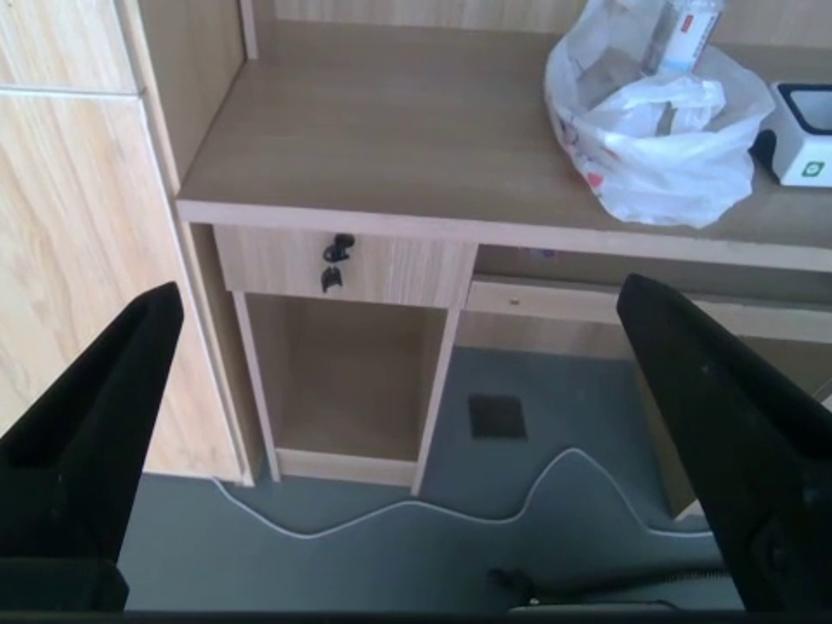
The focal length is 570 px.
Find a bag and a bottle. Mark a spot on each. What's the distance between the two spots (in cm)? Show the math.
Bag: pixel (659, 130), depth: about 52.1 cm
Bottle: pixel (685, 51), depth: about 58.4 cm
Difference in the image plane: about 12.2 cm
Depth difference = 58.4 - 52.1 = 6.3 cm
Distance = sqrt(difference in the image plane^2 + depth difference^2) = sqrt(12.2^2 + 6.3^2) = 13.7 cm
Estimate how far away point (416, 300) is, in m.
0.661
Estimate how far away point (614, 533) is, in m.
1.022
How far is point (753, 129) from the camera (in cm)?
54.7
